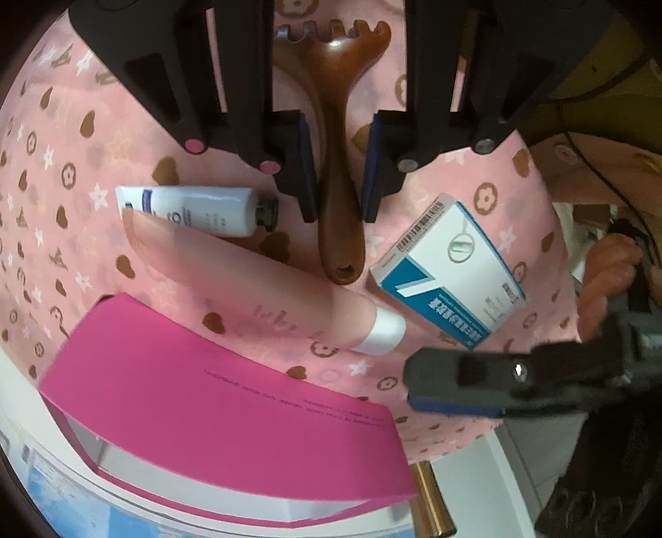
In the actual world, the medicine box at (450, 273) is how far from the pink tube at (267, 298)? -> That's roughly 0.102 meters.
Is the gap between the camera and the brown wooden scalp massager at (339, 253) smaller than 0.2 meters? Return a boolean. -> True
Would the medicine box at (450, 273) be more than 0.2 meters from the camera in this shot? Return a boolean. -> False
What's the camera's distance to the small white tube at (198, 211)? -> Approximately 0.101 meters.
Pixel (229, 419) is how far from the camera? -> Maybe 0.128 meters.
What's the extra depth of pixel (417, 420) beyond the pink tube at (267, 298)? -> by 0.164 meters
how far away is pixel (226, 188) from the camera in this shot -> It's roughly 0.104 meters from the lens.
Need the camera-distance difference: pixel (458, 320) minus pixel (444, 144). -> Roughly 0.092 meters farther from the camera.
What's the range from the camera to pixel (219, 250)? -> About 0.106 meters.
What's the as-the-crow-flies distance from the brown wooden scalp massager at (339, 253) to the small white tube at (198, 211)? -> It comes to 0.070 meters.
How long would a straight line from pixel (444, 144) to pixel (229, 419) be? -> About 0.176 meters apart.
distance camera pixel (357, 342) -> Depth: 0.139 meters.
